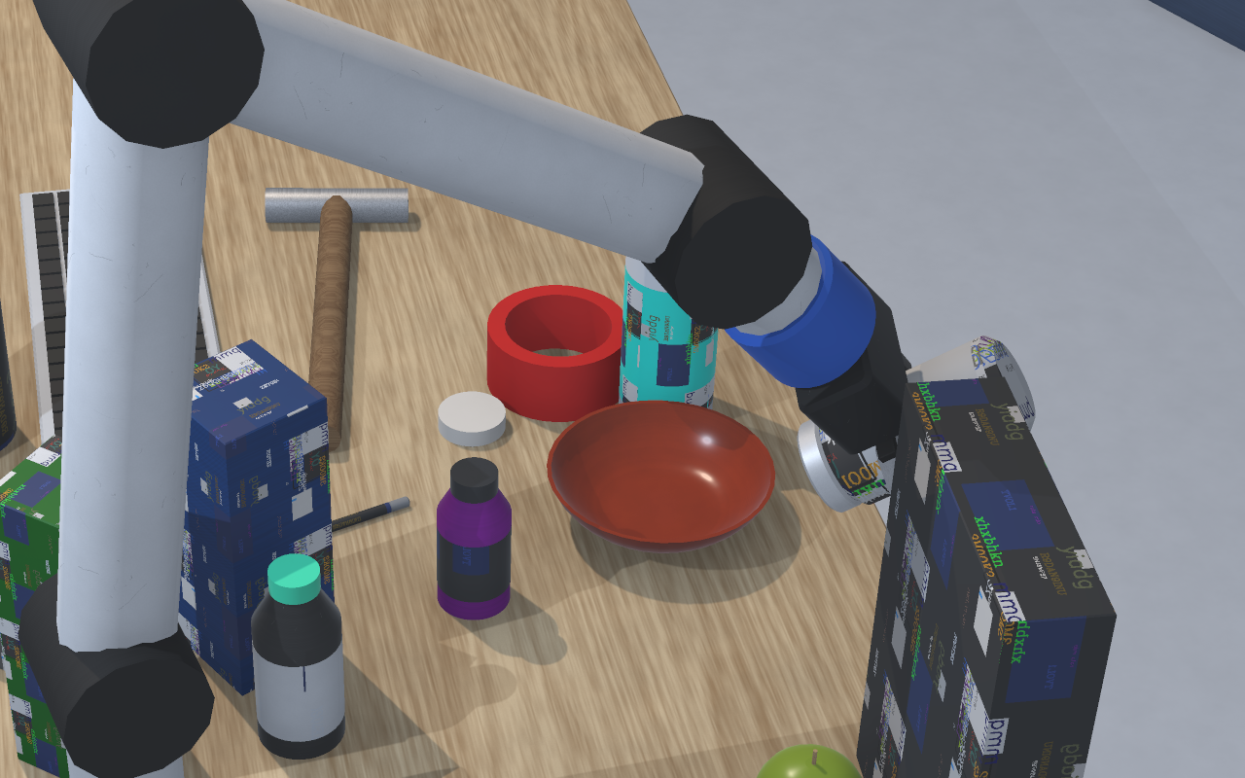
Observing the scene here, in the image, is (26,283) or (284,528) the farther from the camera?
(26,283)

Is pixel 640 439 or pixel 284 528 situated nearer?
pixel 284 528

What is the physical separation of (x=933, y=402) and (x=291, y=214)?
0.757 m

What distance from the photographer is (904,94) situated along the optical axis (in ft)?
11.842

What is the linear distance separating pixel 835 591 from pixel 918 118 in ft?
6.543

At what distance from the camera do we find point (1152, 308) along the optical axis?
10.502 ft

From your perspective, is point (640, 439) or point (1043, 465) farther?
point (640, 439)

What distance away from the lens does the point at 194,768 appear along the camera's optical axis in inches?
59.09

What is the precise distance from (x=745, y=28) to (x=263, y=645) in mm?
2415

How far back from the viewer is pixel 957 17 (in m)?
3.803

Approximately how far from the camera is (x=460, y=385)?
1.815m

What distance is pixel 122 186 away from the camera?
112.9 centimetres

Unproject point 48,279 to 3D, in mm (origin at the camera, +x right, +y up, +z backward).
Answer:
(-424, 81, -1871)

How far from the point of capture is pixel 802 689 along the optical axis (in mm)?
1576

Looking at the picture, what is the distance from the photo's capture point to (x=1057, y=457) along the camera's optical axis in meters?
2.947

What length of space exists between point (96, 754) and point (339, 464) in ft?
1.546

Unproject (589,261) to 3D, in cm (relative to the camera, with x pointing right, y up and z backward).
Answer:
(-2.5, 9.8, -195.0)
